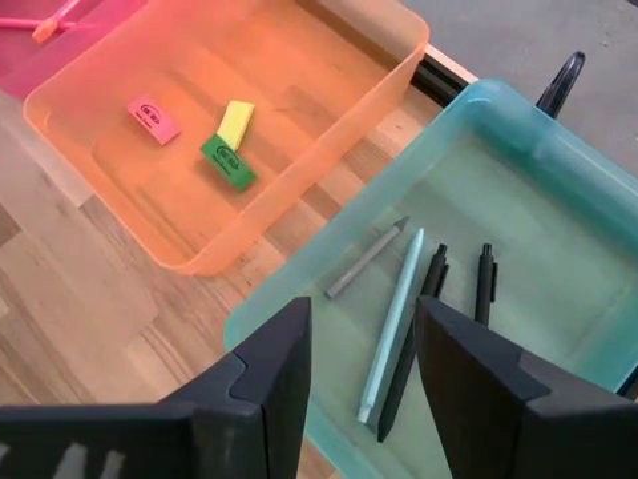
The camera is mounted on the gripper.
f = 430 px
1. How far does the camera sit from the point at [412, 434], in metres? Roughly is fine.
~0.29 metres.
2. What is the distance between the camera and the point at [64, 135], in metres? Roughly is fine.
~0.36 metres.
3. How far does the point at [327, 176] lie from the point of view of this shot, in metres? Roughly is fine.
~0.36 metres.
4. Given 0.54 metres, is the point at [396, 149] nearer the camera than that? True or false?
True.
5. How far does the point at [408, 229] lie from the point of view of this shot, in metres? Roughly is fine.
~0.34 metres.
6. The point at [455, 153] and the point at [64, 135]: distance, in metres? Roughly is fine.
~0.32 metres.
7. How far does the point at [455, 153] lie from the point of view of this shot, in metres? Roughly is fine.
~0.35 metres.
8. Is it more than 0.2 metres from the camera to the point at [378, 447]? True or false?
True.
